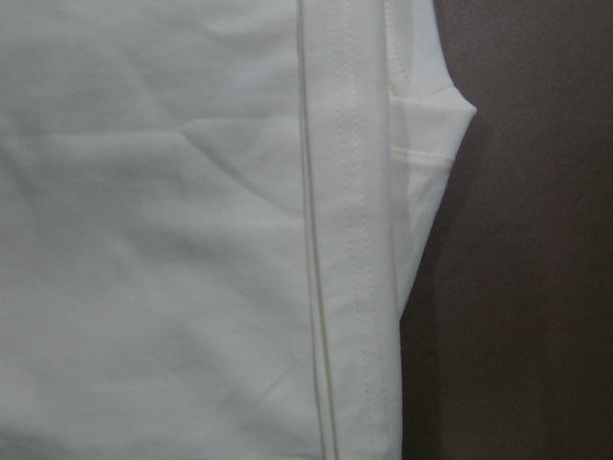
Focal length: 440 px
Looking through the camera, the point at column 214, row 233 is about 183 millimeters away.
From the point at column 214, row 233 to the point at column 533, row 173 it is 134 millimeters.
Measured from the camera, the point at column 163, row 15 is 189 millimeters away.
